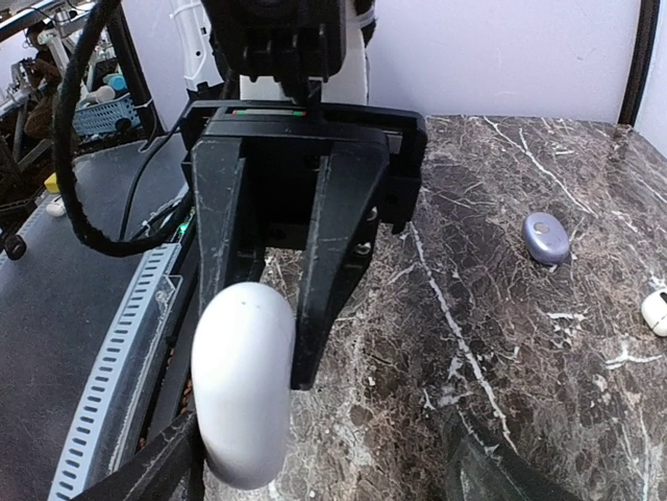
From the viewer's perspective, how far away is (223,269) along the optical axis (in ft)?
0.341

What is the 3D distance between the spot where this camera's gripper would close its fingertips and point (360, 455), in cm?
15.6

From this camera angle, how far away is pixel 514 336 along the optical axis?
0.868ft

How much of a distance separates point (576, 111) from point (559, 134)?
175 mm

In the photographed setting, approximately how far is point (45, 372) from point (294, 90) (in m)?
0.379

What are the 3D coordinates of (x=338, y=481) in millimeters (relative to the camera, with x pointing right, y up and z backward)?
(10, -155, -207)

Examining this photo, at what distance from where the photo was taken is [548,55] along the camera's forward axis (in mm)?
509

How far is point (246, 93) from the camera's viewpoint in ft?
0.445

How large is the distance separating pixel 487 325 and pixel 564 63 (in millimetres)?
582

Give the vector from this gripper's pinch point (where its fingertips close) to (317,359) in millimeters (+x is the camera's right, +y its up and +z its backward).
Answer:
(-2, 21, -7)

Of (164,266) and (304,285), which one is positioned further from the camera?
(164,266)

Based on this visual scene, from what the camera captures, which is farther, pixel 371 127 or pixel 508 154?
pixel 508 154

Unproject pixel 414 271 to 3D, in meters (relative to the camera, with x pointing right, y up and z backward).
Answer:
(0.086, -0.019, -0.331)

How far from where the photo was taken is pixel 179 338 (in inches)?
12.12

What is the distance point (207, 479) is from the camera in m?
0.214

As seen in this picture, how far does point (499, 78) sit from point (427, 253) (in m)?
0.449

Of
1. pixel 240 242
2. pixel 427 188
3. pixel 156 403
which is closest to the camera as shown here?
pixel 240 242

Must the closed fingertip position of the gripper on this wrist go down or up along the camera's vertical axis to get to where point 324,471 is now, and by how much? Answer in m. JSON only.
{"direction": "down", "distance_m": 0.098}

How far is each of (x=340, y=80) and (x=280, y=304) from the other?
0.293ft

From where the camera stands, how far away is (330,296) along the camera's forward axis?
0.105 metres

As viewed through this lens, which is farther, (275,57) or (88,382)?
(88,382)

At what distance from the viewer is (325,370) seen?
0.272m

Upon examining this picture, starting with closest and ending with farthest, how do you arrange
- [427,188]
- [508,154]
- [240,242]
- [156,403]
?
[240,242] < [156,403] < [427,188] < [508,154]

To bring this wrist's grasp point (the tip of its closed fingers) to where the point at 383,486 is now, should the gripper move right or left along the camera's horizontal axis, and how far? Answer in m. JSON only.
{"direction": "right", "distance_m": 0.039}

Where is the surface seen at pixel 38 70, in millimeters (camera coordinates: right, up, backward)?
(-2362, 1496, -2034)

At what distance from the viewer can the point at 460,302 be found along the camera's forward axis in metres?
0.298

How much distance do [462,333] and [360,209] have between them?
0.699ft
